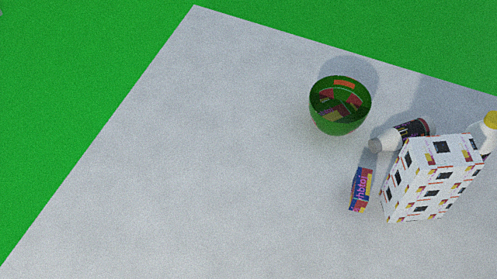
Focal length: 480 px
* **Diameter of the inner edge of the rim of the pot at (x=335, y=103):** 122 mm
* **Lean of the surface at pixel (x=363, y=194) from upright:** 89°
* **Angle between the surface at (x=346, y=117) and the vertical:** 90°
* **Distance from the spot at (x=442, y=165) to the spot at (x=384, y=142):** 214 mm
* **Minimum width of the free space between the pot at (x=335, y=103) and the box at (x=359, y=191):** 86 mm
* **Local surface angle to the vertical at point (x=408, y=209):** 0°
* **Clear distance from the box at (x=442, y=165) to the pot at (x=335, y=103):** 127 mm
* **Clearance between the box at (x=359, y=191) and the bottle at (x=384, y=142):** 58 mm
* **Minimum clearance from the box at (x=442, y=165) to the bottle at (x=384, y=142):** 78 mm
